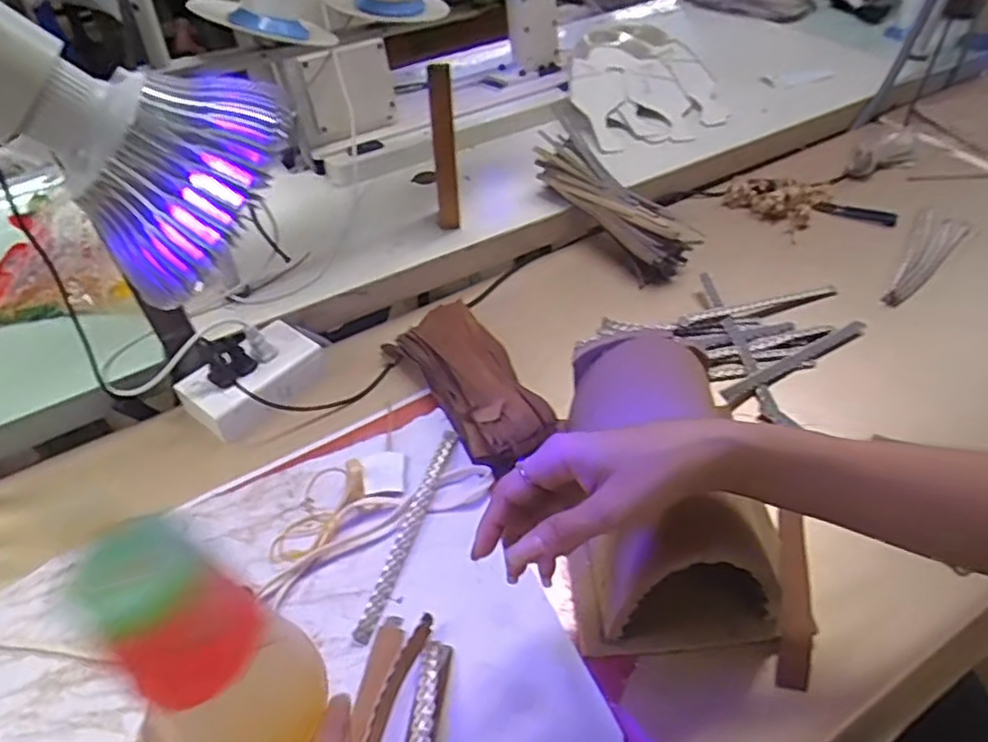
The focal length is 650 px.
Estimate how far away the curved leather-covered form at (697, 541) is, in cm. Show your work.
Edges: (651, 330), (681, 650)
Actual size ≈ 23.8 cm
Size in the image = √((681 - 651)² + (650 - 330)²) = 321 px
Depth = focal length · actual size / size in the image = 650 · 23.8 / 321 = 48.2 cm
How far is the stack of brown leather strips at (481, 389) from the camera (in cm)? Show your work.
Edges: (420, 320), (532, 453)
Actual size ≈ 16.1 cm
Size in the image = √((532 - 420)² + (453 - 320)²) = 174 px
Depth = focal length · actual size / size in the image = 650 · 16.1 / 174 = 60.1 cm
